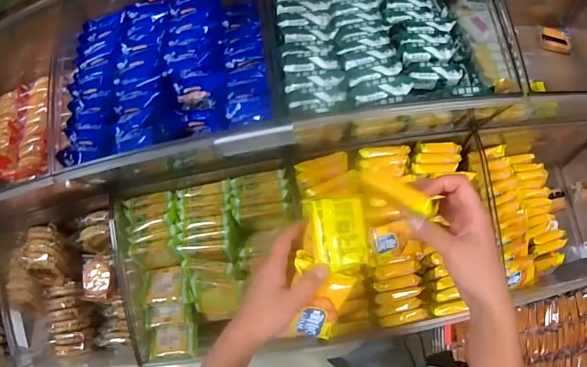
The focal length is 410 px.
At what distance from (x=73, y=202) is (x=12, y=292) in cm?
31.7

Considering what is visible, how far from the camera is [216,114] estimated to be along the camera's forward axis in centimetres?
53.5

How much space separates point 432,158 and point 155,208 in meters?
0.45

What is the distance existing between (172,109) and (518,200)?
0.57m

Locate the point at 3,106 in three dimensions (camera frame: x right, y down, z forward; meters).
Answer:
(-0.556, -0.158, 0.623)

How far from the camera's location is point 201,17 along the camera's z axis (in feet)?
1.77

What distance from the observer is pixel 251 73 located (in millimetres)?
556

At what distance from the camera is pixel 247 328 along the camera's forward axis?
359 millimetres

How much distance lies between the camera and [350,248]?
38.5 centimetres

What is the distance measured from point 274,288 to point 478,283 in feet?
0.61

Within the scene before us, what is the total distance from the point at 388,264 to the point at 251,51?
371 millimetres

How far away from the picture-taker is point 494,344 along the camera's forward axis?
308mm

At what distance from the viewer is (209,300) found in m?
0.61

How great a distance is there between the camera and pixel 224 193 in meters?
0.64

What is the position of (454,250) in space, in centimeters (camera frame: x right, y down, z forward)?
(13.6, 5.6, 32.3)

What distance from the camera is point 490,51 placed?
0.55m

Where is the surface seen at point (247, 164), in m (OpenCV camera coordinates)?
(-0.073, -0.030, 0.641)
